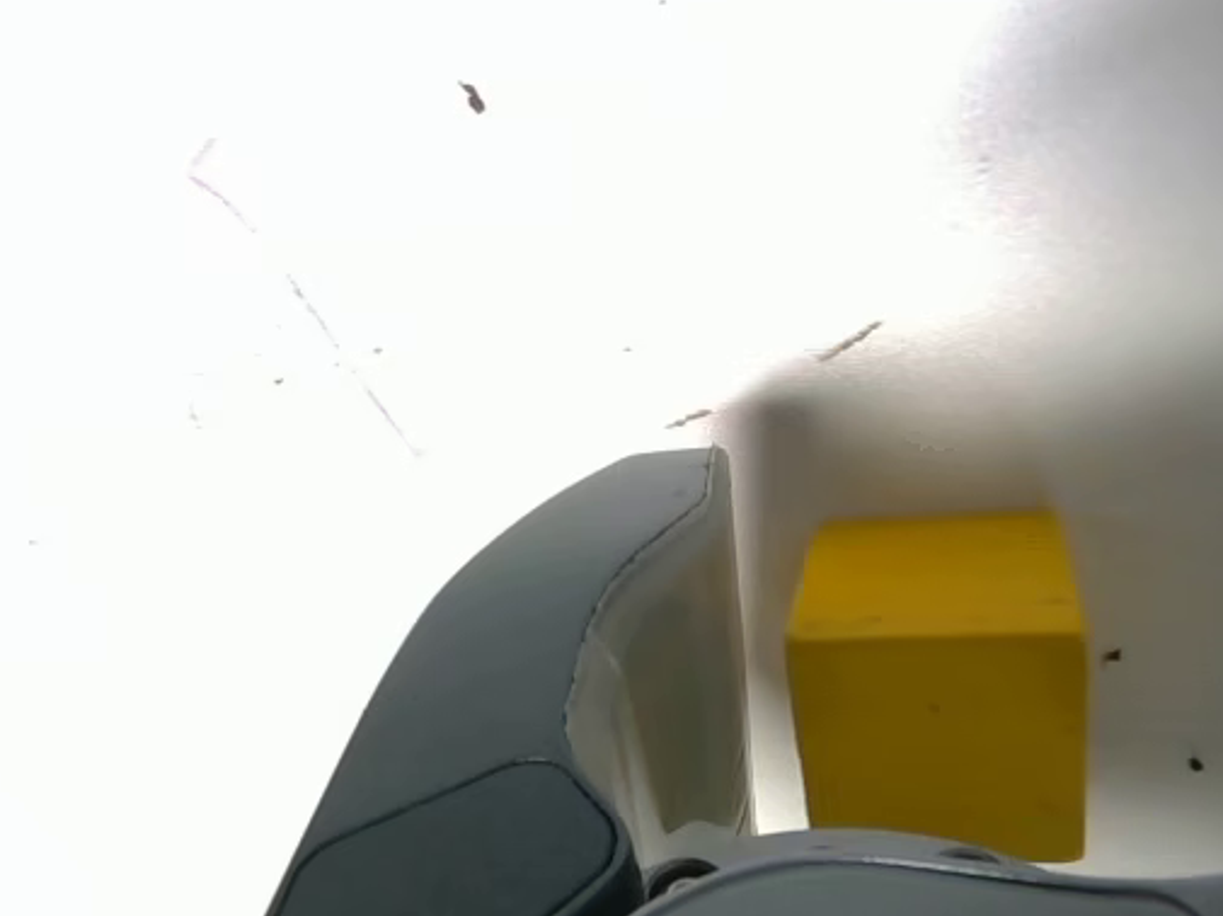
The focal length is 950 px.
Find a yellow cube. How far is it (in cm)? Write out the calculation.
Pixel: (933, 640)
Opposite edges: (790, 688), (1086, 688)
Size in the image = 1086 - 790 = 296 px
Actual size ≈ 3.9 cm
Distance from the camera = focal length × actual size / size in the image = 950 × 3.9 / 296 = 12.5 cm
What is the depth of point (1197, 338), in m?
0.140
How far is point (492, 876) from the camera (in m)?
0.067
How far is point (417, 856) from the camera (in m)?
0.069
